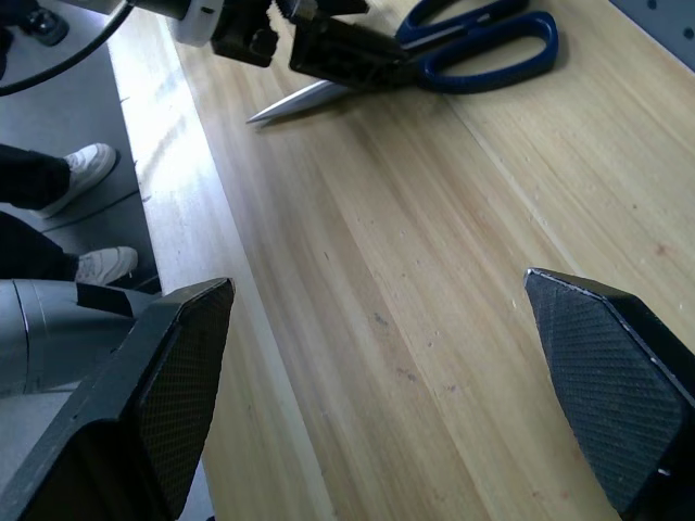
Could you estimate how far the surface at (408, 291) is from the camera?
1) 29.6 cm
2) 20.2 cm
2)
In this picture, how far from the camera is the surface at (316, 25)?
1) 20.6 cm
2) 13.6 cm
1)
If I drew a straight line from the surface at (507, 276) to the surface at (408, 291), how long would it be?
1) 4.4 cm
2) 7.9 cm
1)
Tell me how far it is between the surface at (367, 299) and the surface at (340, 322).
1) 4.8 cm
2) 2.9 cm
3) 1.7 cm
3)
